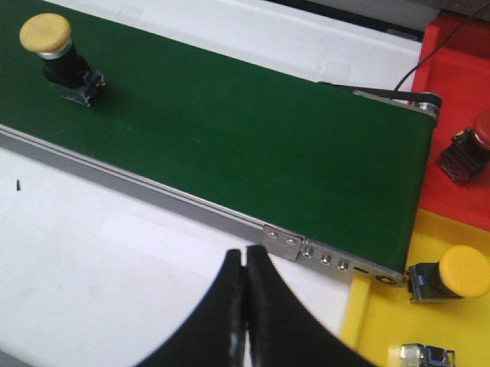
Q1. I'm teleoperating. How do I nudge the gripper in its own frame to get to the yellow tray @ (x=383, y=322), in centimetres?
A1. You'd move 11.9 centimetres to the right, 16.4 centimetres down and 16.2 centimetres forward.

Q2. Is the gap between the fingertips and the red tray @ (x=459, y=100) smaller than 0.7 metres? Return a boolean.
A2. True

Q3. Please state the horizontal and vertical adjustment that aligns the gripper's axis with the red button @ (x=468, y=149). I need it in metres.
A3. The sideways and vertical offset from the gripper's axis to the red button @ (x=468, y=149) is 0.206 metres to the right and 0.029 metres down.

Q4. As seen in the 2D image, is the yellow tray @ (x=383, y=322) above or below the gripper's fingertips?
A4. The yellow tray @ (x=383, y=322) appears below the gripper's fingertips in the 2D image.

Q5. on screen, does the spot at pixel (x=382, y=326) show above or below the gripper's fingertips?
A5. In the picture, the spot at pixel (x=382, y=326) is below the gripper's fingertips.

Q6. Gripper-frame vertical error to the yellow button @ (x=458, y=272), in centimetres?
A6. The gripper should go 8.9 centimetres down.

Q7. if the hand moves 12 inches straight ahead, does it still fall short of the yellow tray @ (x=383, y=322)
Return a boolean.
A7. False

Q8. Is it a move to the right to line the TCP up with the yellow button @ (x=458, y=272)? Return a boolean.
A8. True

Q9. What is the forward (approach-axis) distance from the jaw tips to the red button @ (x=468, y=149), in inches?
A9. The red button @ (x=468, y=149) is 9.2 inches ahead.

